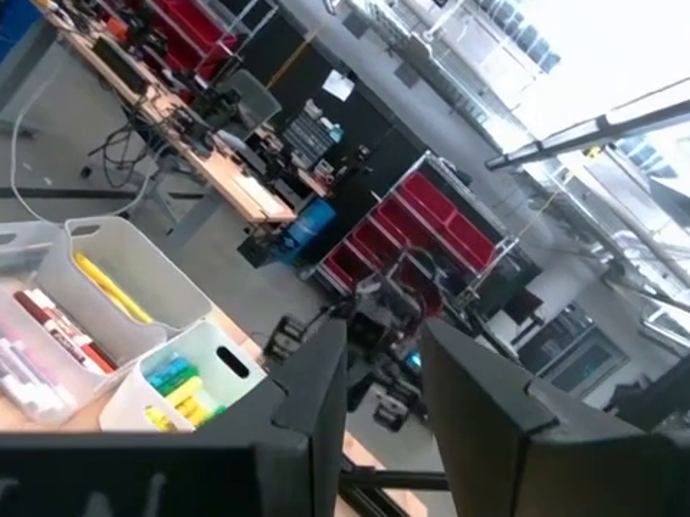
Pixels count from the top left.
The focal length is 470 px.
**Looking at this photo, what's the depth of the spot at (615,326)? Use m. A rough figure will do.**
4.51m.

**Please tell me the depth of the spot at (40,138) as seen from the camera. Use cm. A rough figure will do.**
272cm.

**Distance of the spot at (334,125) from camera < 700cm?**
Yes.

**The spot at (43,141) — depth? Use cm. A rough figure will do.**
272cm.

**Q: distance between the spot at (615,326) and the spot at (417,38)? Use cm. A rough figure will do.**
333cm.

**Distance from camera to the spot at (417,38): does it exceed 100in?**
Yes.

